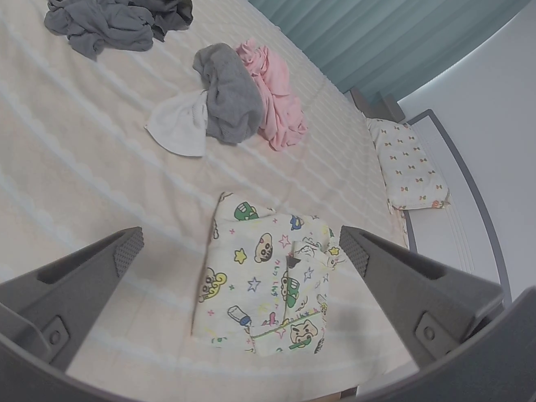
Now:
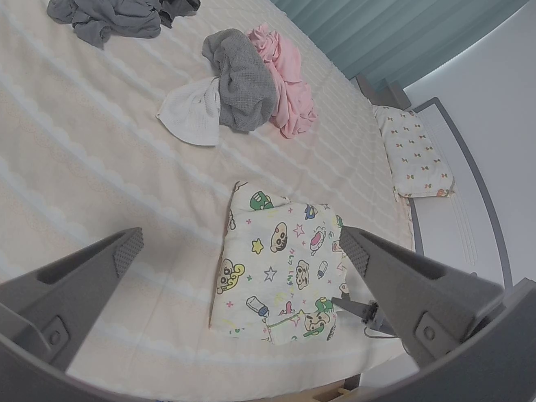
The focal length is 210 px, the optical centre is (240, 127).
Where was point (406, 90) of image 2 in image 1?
[400, 102]
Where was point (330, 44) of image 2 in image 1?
[325, 58]
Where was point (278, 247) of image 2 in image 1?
[262, 258]
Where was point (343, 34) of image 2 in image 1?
[337, 48]
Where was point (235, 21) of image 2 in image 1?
[228, 35]
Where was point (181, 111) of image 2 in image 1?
[169, 122]
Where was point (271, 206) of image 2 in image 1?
[256, 216]
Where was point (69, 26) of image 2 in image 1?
[65, 38]
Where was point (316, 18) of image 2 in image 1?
[310, 32]
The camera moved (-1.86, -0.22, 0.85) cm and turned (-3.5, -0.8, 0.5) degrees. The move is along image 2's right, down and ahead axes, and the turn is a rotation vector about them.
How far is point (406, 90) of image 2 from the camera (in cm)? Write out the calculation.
Match in image 1: (400, 102)
Lens distortion: too large to triangulate
Depth by eye ≈ 150.8 cm
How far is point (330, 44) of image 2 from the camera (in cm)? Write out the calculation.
Match in image 1: (325, 58)
Lens distortion: too large to triangulate
Depth by eye ≈ 146.7 cm
